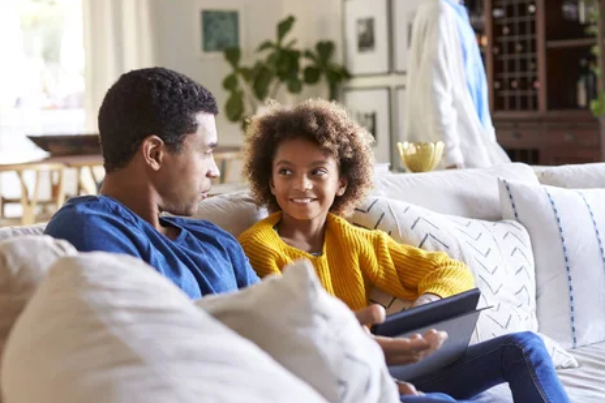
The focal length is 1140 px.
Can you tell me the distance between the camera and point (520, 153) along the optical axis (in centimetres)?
690

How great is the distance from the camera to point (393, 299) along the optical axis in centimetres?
256

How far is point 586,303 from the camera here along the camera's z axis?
114 inches

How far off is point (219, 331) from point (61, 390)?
0.16 metres

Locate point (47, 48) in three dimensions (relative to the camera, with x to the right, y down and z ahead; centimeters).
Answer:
(-195, -117, 868)

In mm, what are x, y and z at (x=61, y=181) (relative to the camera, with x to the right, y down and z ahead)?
(-1382, -112, 6520)

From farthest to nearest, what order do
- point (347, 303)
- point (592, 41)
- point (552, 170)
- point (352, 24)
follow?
point (352, 24), point (592, 41), point (552, 170), point (347, 303)

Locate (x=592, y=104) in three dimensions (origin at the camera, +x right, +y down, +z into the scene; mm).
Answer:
(1542, -513, 6102)

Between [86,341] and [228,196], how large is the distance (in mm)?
1747

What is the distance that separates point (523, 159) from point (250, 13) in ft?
11.0

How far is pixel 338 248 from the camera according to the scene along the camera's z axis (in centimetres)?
256

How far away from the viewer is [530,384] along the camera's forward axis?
205 centimetres

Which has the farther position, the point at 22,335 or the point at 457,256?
the point at 457,256

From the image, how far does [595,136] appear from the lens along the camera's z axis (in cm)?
628

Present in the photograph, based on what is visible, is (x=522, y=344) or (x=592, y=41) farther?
(x=592, y=41)

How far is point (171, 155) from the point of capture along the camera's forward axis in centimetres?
203

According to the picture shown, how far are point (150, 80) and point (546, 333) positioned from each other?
1.36m

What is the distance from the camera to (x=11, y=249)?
1.22 m

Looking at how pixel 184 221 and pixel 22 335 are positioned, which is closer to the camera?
pixel 22 335

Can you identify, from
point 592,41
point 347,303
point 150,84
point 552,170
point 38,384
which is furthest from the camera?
point 592,41

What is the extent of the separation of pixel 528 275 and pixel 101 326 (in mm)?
2053

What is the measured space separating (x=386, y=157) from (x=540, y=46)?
7.34 ft

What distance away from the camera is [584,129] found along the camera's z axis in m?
6.35
